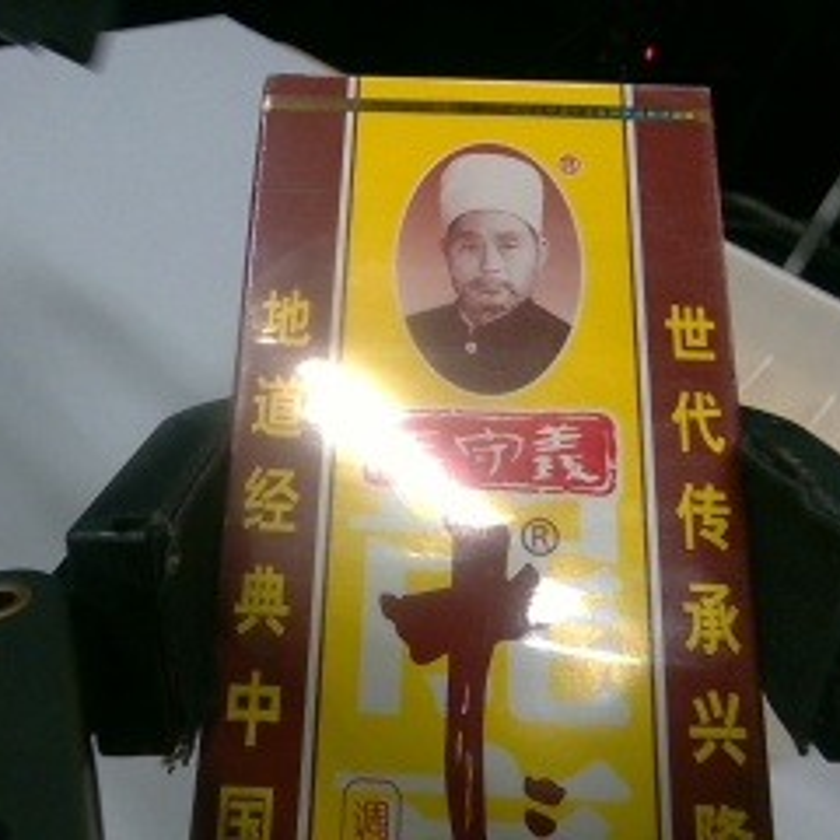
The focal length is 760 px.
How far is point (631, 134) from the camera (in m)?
0.086
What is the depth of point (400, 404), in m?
0.077
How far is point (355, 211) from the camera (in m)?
0.083
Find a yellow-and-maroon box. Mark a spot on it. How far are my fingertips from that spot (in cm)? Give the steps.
Where the fingertips would meet: at (454, 463), depth ≈ 11.2 cm
Yellow-and-maroon box: at (484, 645), depth ≈ 7.0 cm
Forward = object depth - fingertip depth = 7.0 - 11.2 = -4.2 cm
Right of the fingertips ≈ 0.0 cm
Down from the fingertips ≈ 1.4 cm
Distance = √(forward² + right² + down²) = √((-4.2)² + 0.0² + 1.4²) = 4.4 cm
